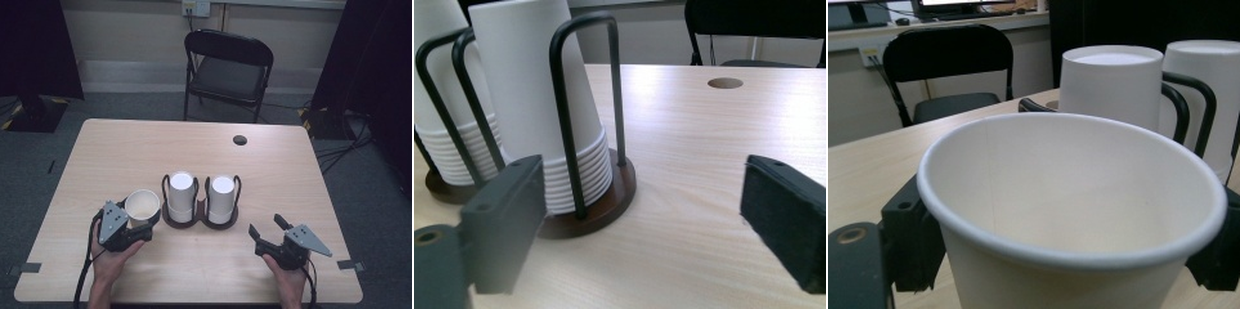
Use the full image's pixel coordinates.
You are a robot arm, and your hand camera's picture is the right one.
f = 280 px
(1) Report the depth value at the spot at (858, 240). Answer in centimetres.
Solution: 6.0
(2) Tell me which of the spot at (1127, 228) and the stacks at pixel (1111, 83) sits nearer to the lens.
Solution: spot at (1127, 228)
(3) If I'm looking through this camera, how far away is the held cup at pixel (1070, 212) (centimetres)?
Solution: 10.7
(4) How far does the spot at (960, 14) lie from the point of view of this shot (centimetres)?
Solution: 164.5
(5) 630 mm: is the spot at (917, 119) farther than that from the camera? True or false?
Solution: True
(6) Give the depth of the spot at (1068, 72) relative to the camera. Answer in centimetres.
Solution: 15.1
